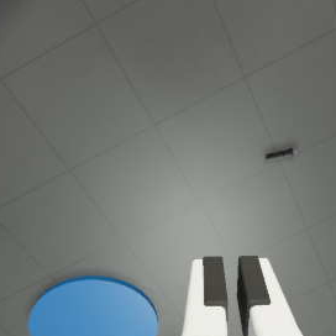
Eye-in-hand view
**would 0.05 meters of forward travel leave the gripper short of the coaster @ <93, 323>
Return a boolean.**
True

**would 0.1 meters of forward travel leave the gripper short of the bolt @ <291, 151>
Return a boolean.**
False

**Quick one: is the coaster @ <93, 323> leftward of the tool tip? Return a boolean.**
True

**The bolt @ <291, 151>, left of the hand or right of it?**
right

